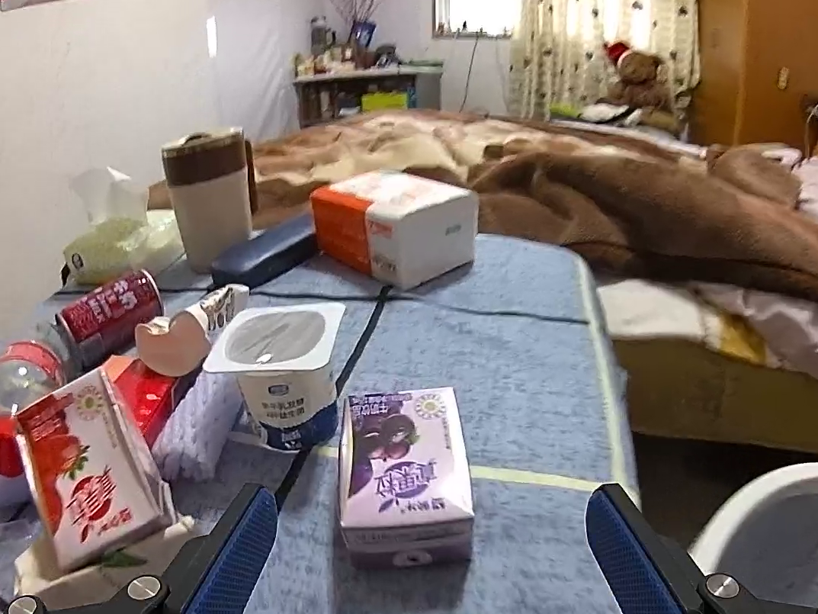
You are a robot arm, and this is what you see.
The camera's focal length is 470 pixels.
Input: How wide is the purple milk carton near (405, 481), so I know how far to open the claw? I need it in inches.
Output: Roughly 2.0 in.
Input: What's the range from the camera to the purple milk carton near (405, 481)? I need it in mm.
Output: Roughly 175 mm.
